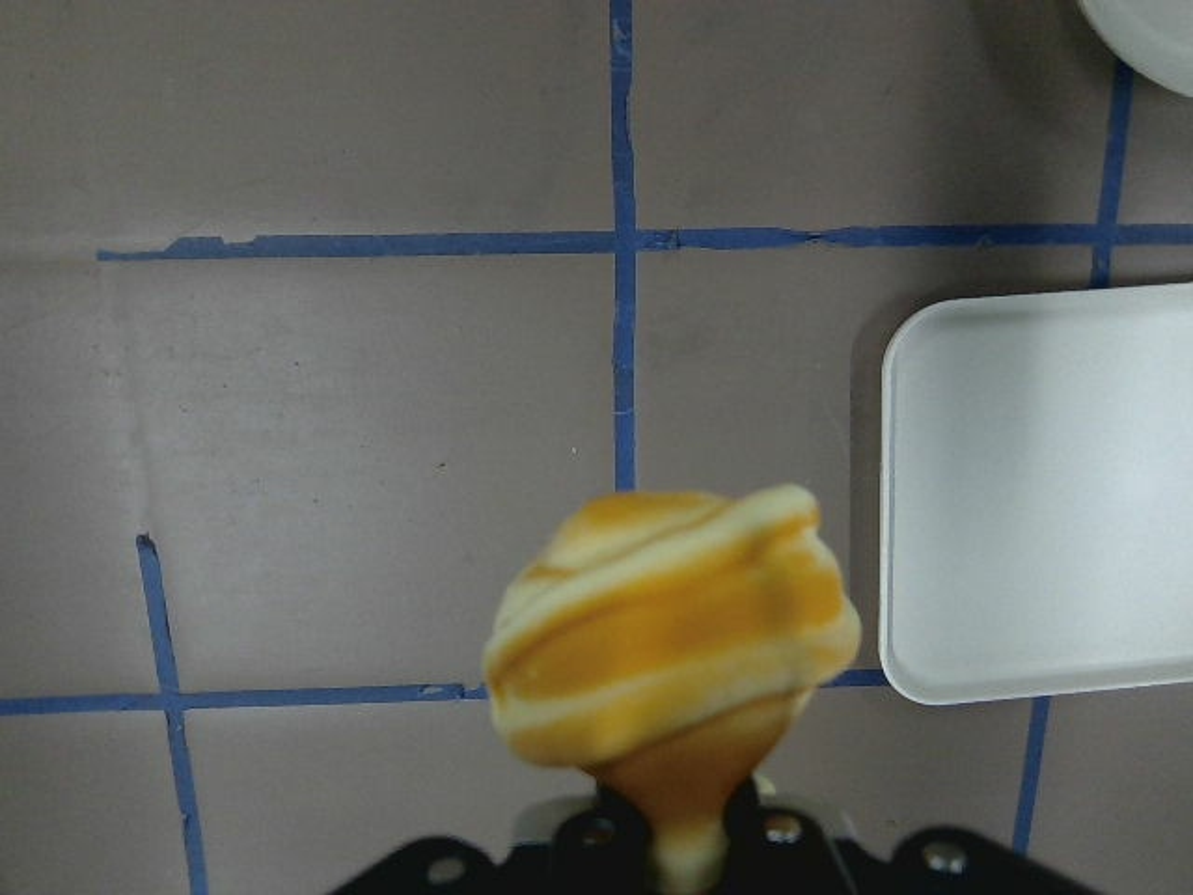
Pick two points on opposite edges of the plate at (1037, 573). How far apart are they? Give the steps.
Physical size ≈ 22.2 cm
Opposite edges: (1036, 295), (1036, 694)
Size in pixels = 694 − 295 = 399 px
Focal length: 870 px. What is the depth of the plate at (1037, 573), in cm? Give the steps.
Distance from the camera = focal length × physical size / size in pixels = 870 × 22.2 / 399 = 48.4 cm
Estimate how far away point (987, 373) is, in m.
0.438
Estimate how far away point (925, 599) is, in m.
0.469
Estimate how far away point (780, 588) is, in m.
0.124
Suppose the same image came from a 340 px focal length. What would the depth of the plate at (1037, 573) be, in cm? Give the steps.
Distance from the camera = focal length × physical size / size in pixels = 340 × 22.2 / 399 = 18.9 cm
